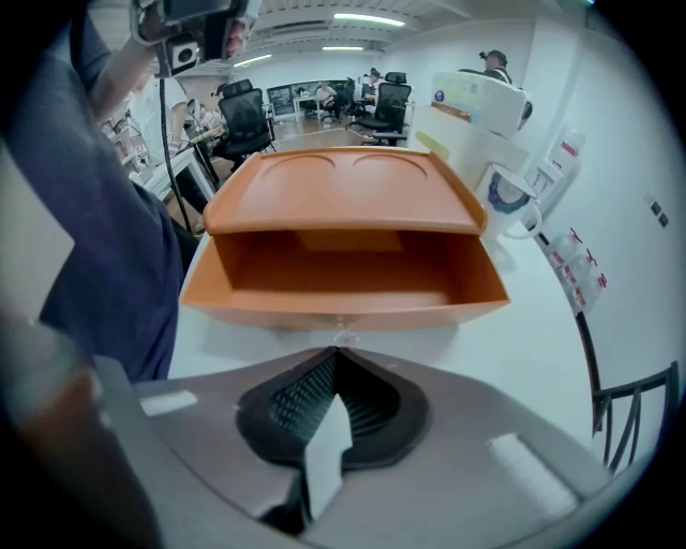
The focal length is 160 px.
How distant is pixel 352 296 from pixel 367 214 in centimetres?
7.7

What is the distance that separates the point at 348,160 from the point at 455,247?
0.505 feet

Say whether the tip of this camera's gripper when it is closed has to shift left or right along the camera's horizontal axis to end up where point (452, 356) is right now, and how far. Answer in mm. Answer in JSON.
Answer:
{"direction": "right", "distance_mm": 112}

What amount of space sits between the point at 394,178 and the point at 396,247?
74 mm

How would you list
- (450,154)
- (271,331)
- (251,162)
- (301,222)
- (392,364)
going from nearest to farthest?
1. (392,364)
2. (301,222)
3. (271,331)
4. (251,162)
5. (450,154)

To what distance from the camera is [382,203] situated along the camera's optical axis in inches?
4.99

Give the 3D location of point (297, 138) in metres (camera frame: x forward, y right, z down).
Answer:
(2.649, -0.873, -2.610)

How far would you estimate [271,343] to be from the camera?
0.134m

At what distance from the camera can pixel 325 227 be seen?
0.120 metres

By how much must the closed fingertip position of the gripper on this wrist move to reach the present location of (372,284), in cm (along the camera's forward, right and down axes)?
(5.2, 3.8, -3.8)

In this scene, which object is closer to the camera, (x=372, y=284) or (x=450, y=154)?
(x=372, y=284)

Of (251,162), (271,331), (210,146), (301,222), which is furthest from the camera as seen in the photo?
(210,146)

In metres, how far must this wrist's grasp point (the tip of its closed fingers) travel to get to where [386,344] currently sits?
0.055

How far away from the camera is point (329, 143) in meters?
2.461

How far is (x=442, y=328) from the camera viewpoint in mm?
134

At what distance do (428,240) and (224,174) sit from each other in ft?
10.365

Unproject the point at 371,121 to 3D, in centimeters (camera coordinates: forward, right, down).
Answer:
(184.0, 44.0, -215.0)

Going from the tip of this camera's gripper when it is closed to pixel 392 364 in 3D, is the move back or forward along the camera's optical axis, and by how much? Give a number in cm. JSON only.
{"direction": "back", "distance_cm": 3.0}

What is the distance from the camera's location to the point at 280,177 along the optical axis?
0.501 ft

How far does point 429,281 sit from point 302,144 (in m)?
3.371

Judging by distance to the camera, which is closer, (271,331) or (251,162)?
(271,331)

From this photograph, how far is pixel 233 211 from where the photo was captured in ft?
0.418

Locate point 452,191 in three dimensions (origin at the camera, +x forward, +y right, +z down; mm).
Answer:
(135, 114, -79)

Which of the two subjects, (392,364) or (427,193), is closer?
(392,364)

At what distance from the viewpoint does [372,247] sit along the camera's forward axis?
17.8 cm

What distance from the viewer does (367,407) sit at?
70mm

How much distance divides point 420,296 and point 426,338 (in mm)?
41
